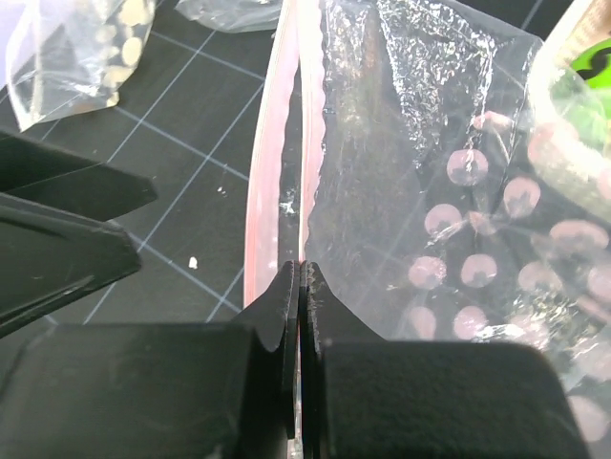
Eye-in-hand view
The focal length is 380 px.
Estimate the distance from the camera to the spot at pixel (139, 289). Answer in mm. Answer in JSON.
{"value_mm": 350}
How much distance separates the camera from the spot at pixel (21, 273) (mm)? Answer in JSON.
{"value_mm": 94}
Now find how far the spot at pixel (162, 100) is from the spot at pixel (139, 289). Answer in mm. Answer in JSON.
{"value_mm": 215}
Distance from camera: which is greater, the spot at pixel (179, 23) or the spot at pixel (146, 316)? Answer in JSON.
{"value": "spot at pixel (179, 23)"}
What is the distance between the spot at pixel (136, 157) and the spot at pixel (21, 273), measured point to point (mm)? Answer in JSON.
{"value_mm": 341}
Distance, the spot at pixel (555, 18) to the spot at pixel (179, 23) (mm)? Answer in JSON.
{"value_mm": 415}
Please report the distance between the lens and the spot at pixel (162, 100). Answer in mm. Answer in JSON.
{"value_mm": 423}
How far off is the spot at pixel (555, 18) from whoever took this picture (mm)? Answer in JSON.
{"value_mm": 365}
